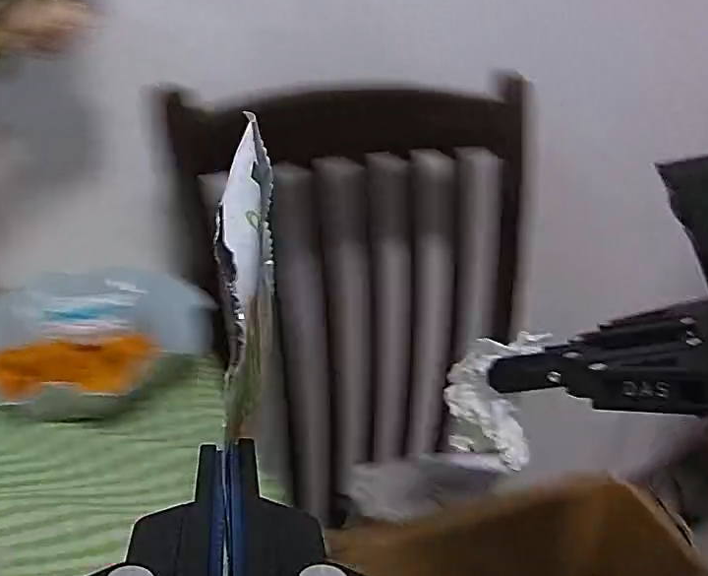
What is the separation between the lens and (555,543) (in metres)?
0.568

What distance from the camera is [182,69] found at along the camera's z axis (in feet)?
1.979

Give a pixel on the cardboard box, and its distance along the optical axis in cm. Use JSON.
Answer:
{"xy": [546, 556], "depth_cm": 57.0}

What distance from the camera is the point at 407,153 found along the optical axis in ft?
2.043

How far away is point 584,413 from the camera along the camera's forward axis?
1122 millimetres

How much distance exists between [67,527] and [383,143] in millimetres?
459

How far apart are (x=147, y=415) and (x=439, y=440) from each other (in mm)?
424

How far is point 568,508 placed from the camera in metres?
0.557

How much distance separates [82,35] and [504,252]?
0.522 meters

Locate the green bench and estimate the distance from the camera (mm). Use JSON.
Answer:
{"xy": [34, 497], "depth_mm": 340}

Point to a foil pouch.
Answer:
(246,251)

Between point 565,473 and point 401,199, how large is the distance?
0.822 m

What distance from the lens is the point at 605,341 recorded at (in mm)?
307

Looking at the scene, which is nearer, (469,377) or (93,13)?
(469,377)

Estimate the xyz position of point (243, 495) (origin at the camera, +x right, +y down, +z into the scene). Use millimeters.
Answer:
(-19, 37, 103)

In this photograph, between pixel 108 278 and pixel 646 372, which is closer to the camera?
pixel 646 372

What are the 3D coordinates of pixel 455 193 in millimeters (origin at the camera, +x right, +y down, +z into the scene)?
(114, -103, 659)

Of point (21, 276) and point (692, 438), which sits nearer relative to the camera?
point (21, 276)

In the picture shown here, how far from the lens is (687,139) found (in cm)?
96.4

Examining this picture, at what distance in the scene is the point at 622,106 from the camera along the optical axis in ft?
2.894
